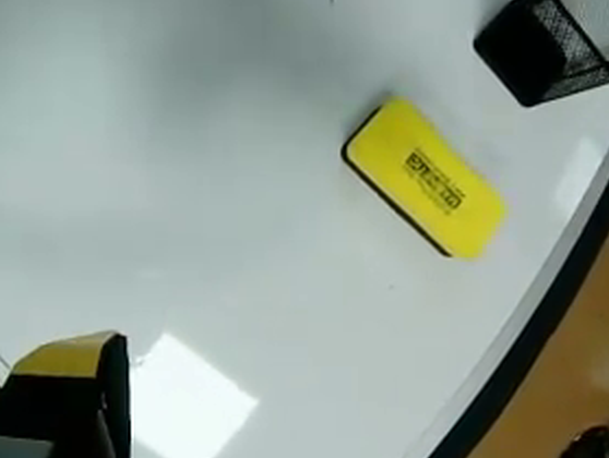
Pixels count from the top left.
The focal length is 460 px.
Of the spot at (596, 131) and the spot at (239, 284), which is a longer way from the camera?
the spot at (596, 131)
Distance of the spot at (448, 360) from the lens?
30.9 cm
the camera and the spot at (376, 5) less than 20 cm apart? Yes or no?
no
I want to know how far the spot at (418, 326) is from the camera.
30.4 cm
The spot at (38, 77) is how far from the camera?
24.5 cm
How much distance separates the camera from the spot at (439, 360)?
30.8 cm
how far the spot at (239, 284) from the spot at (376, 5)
21.0 cm
